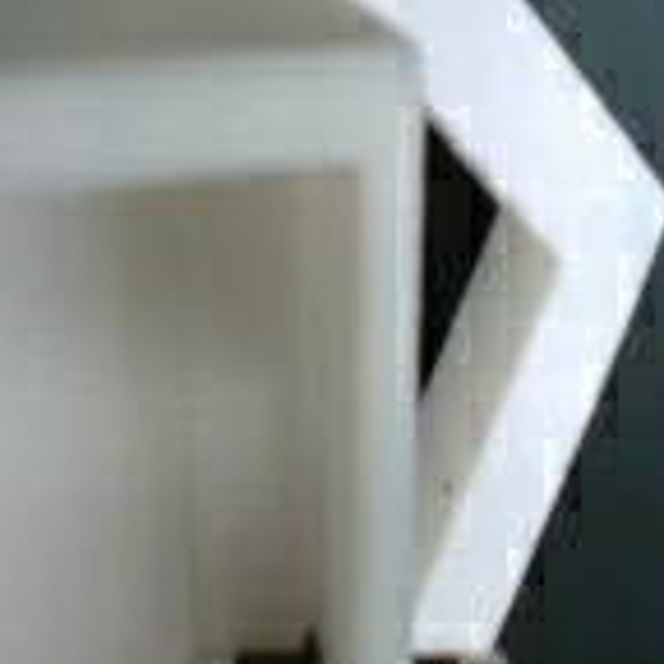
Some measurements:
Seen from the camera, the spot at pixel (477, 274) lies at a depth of 191 millimeters.
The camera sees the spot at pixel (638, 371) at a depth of 207 millimeters.
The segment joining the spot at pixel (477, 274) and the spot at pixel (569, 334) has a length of 30 millimeters.
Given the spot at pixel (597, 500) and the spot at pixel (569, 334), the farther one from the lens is the spot at pixel (597, 500).
